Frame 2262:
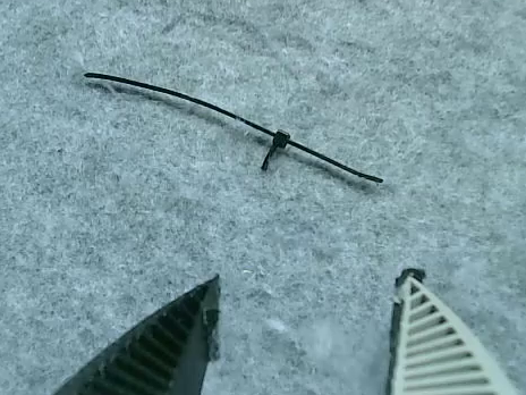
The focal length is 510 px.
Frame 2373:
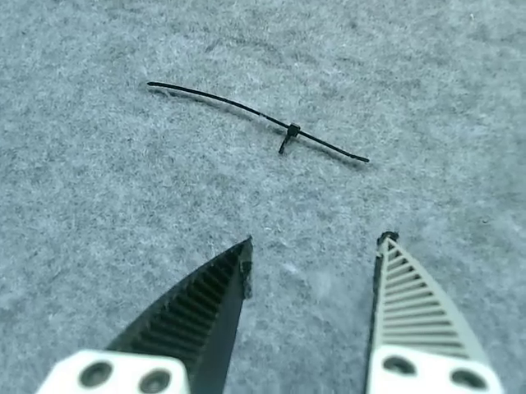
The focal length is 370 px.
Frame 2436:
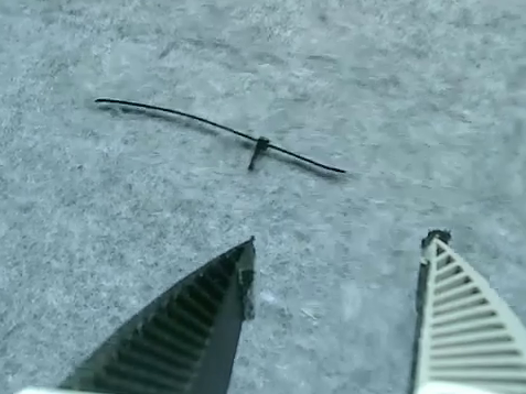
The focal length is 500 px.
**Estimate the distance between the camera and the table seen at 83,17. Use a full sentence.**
The table seen at 83,17 appears at a camera distance of 22.3 cm.

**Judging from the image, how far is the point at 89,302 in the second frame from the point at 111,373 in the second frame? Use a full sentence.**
Between the point at 89,302 in the second frame and the point at 111,373 in the second frame, the distance is 10.0 cm.

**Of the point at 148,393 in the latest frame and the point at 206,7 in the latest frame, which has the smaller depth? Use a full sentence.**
Depth-wise, of the point at 148,393 in the latest frame and the point at 206,7 in the latest frame, the nearer is the point at 148,393 in the latest frame.

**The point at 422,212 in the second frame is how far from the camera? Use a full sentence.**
The point at 422,212 in the second frame lies at roughly 14.8 cm from the camera.

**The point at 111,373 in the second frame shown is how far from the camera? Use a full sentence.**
The camera is separated from the point at 111,373 in the second frame shown by 7.5 cm.

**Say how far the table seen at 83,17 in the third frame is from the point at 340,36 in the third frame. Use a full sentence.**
The point at 340,36 in the third frame lies at a distance from the table seen at 83,17 in the third frame of about 11.6 cm.

